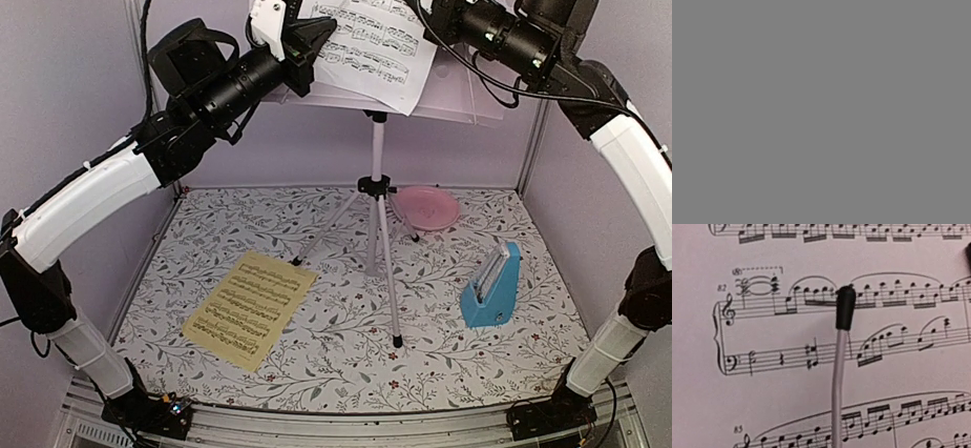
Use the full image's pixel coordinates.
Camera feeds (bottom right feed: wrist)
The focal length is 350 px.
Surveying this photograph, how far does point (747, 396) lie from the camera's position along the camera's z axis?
11.6 centimetres

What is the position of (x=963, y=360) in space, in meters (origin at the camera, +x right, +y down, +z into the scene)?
(0.057, 0.010, 0.134)

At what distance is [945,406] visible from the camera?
13.1 centimetres

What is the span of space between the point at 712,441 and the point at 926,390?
0.082m

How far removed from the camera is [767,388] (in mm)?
119

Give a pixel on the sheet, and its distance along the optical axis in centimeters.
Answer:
(922, 402), 13.0 centimeters

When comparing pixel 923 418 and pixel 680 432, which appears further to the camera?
pixel 923 418

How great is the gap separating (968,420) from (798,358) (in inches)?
2.89

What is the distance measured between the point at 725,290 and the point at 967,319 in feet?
0.309

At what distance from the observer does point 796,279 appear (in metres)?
0.126

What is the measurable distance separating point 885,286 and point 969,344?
0.139 feet

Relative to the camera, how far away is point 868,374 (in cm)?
12.7

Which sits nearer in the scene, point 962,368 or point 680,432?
point 680,432

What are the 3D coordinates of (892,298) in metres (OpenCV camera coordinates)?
(0.027, -0.014, 0.132)

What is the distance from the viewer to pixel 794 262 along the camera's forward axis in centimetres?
12.6

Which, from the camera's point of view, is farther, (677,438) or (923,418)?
(923,418)

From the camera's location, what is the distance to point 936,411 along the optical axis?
0.131m

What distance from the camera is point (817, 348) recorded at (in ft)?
0.413
